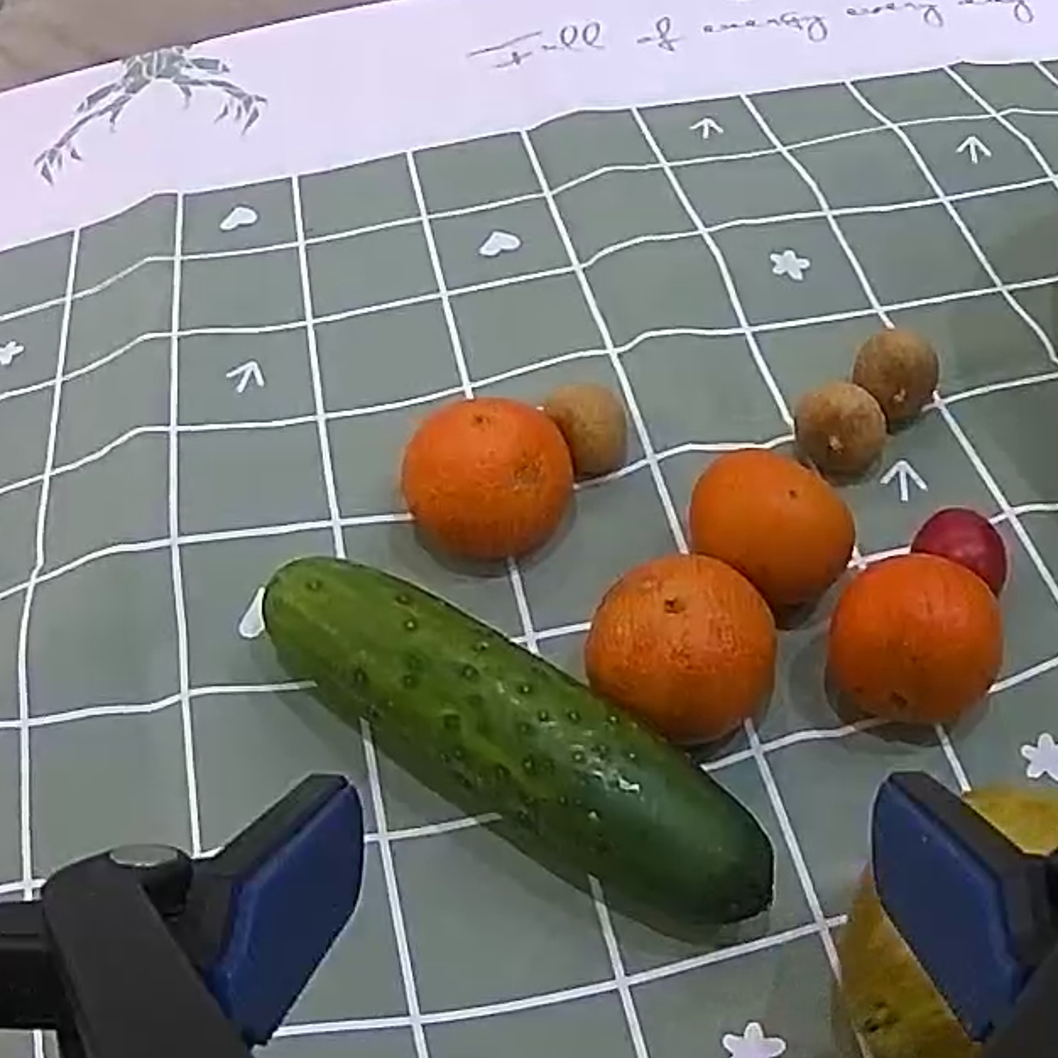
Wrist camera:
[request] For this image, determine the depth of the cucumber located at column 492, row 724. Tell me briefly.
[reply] That's 0.278 metres.
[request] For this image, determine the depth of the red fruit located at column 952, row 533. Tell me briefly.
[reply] That's 0.325 metres.
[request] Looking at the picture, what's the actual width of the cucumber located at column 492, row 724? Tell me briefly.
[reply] That'd be about 0.038 metres.
